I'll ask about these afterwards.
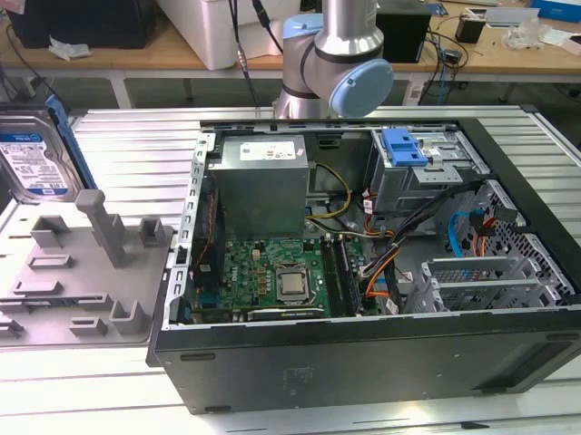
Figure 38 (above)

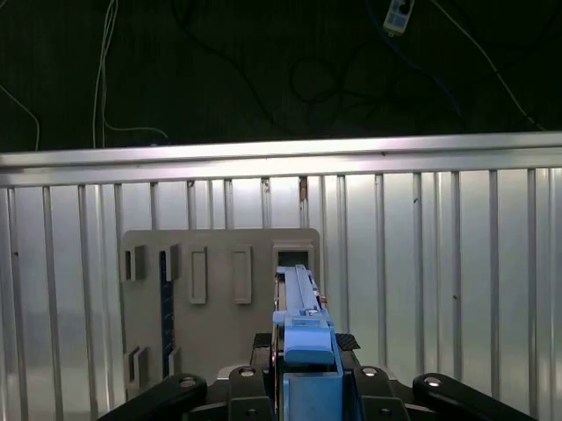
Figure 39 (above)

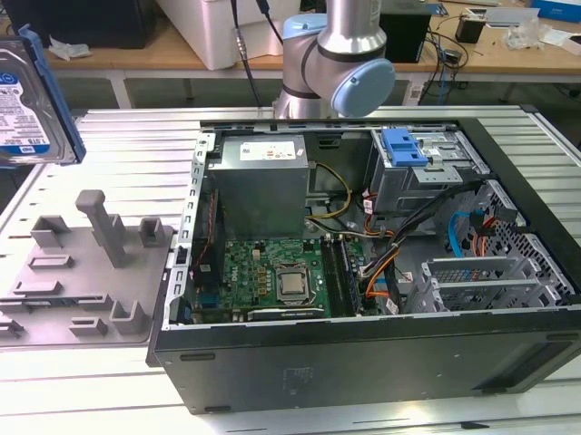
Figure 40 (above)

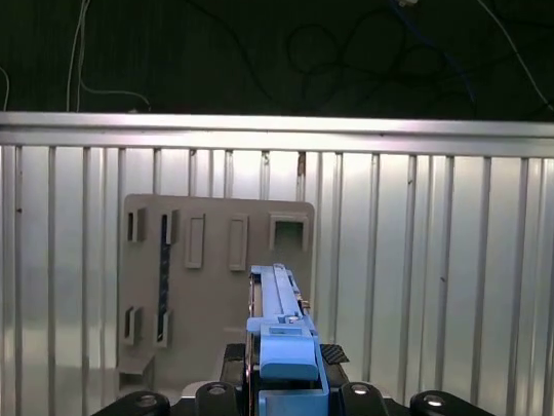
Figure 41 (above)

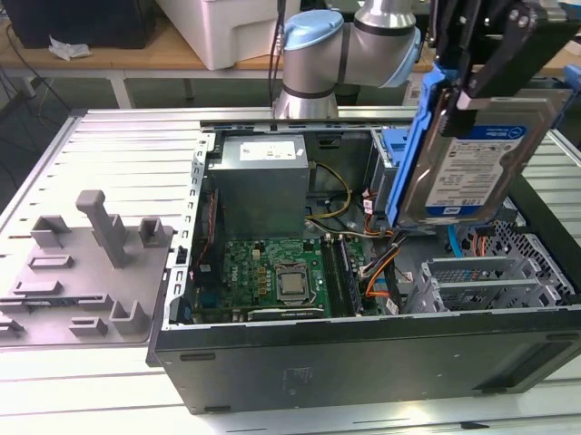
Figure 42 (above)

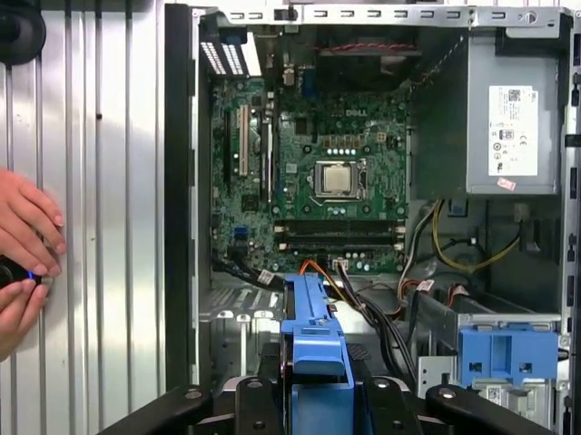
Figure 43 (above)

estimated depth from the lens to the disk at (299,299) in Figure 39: 7.2 inches.
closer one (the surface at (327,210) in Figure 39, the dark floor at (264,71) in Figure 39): The surface at (327,210) in Figure 39.
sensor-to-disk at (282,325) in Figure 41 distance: 5.9 inches.
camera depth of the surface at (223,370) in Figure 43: 18.6 inches.
